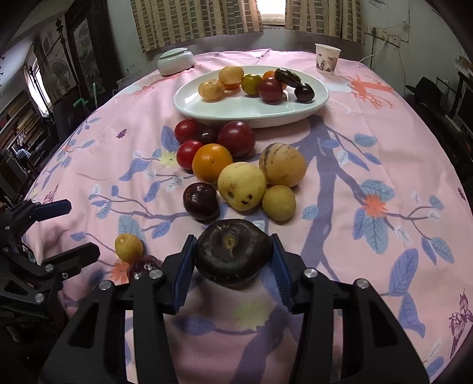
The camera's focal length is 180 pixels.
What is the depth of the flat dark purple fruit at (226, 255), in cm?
11.0
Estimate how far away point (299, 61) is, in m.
0.44
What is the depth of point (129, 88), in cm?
48.5
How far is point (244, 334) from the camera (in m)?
0.09
